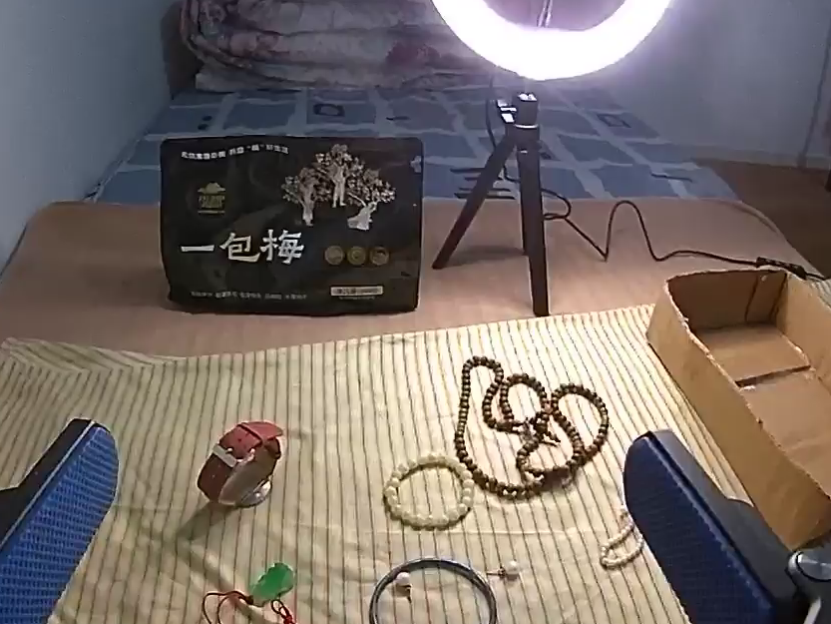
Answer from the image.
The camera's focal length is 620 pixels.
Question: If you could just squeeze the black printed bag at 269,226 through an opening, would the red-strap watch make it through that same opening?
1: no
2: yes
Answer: 2: yes

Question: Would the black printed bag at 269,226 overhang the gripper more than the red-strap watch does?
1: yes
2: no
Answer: 1: yes

